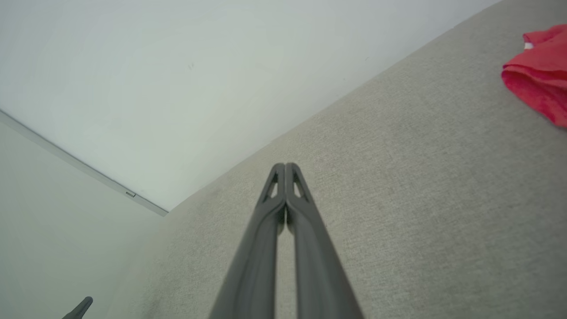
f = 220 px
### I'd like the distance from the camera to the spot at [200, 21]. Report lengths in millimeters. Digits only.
523

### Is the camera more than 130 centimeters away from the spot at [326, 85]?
no

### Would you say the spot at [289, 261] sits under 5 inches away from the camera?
no

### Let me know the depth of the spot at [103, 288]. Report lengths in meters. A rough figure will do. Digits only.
0.72

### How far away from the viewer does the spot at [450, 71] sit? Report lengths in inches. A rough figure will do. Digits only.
11

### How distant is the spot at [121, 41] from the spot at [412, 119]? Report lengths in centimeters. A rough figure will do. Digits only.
72

